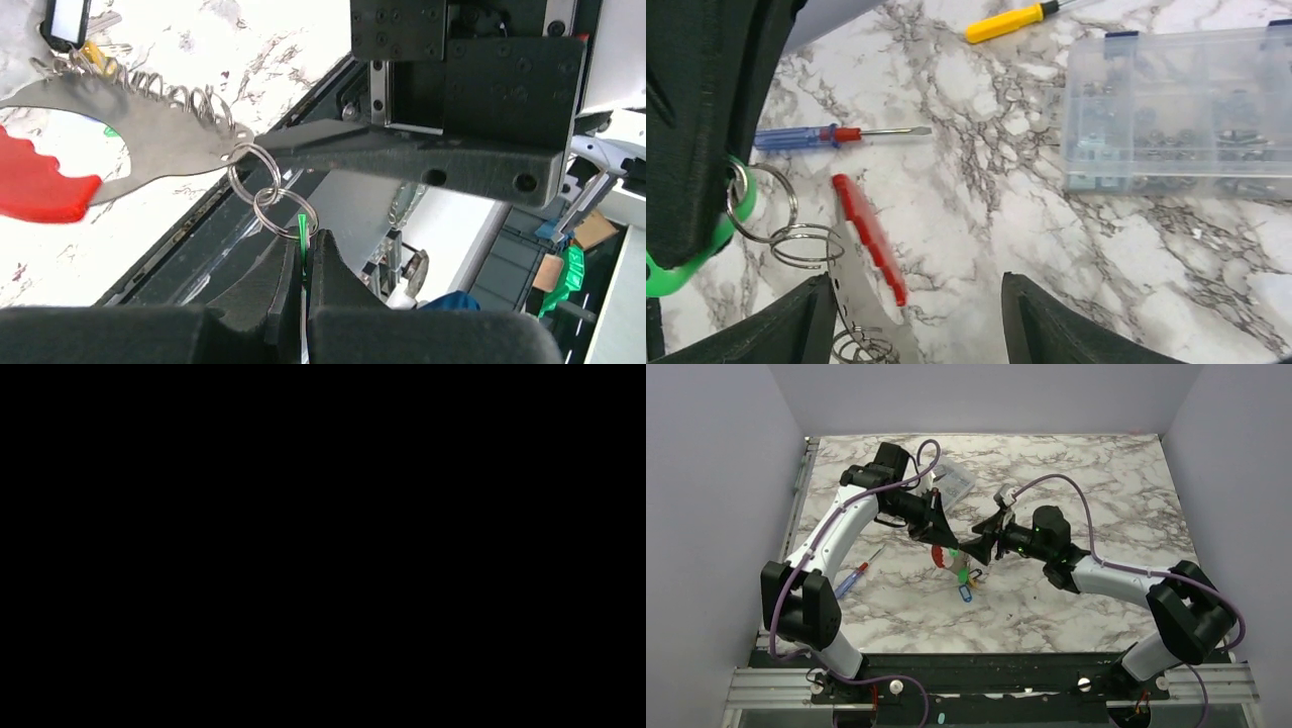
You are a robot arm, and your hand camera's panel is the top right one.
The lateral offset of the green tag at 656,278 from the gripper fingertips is 72 mm left.
